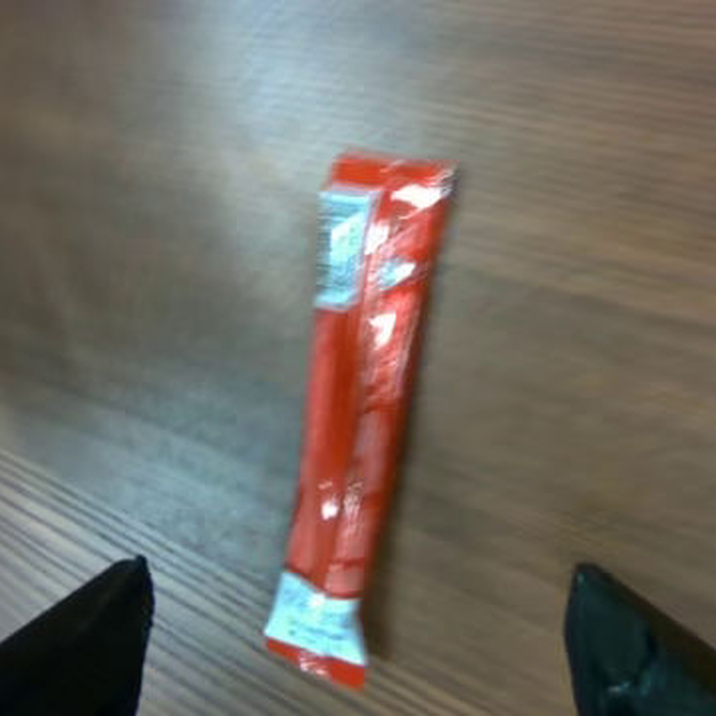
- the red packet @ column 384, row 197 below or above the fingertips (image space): above
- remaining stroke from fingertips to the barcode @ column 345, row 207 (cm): 11.0
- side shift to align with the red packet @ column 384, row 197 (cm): right by 0.7
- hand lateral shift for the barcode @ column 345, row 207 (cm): left by 0.4
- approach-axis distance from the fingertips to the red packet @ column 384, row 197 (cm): 10.7
